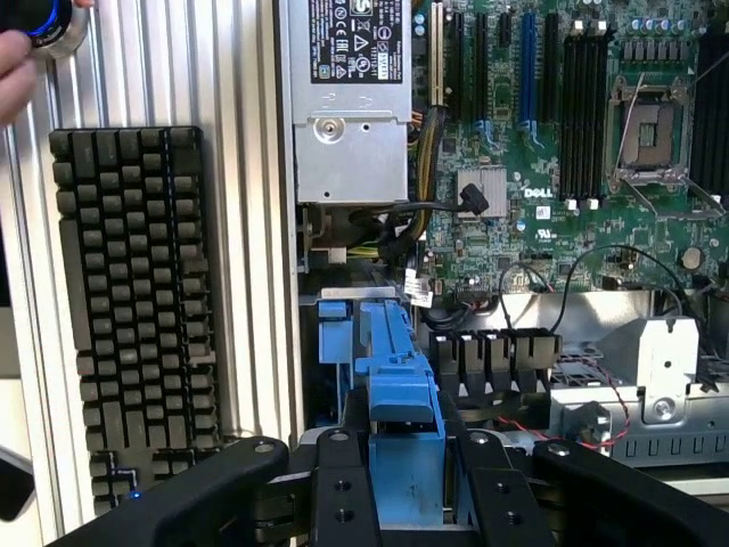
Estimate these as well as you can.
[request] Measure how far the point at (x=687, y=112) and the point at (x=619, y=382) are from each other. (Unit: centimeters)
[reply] ~25.6 cm
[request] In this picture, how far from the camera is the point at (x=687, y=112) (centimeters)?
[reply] ~40.5 cm
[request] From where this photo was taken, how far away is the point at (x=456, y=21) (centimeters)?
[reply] ~37.4 cm
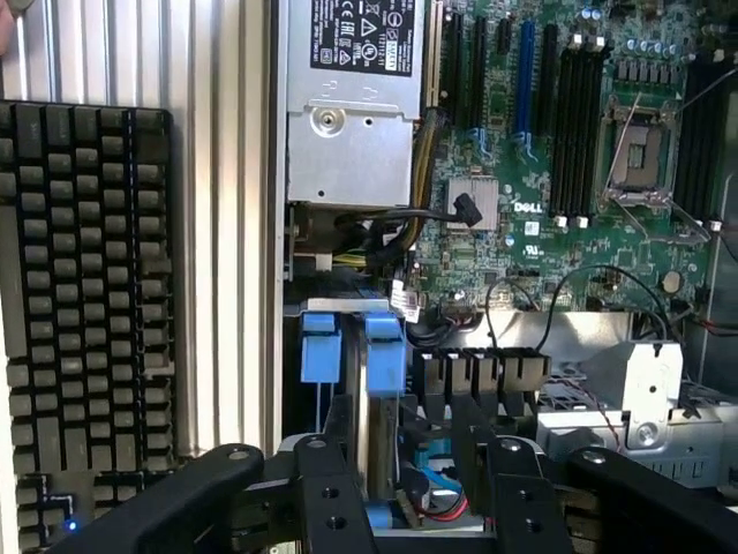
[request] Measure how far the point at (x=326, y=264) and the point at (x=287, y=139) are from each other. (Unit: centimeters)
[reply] ~9.6 cm
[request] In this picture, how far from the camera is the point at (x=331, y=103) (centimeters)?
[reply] ~22.1 cm
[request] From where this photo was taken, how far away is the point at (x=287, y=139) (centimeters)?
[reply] ~22.2 cm
